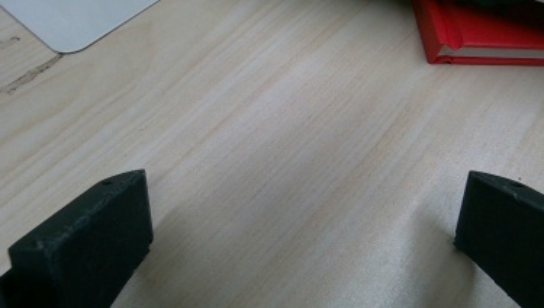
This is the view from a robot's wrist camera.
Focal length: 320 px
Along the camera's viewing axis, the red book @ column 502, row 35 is 0.122m out.
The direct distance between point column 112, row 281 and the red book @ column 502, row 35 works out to 0.154m.
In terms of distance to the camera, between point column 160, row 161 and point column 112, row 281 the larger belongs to point column 160, row 161.
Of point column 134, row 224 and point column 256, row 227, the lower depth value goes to point column 134, row 224.
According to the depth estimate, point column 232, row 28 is 0.139m from the camera.
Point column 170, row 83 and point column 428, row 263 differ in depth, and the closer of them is point column 428, row 263.
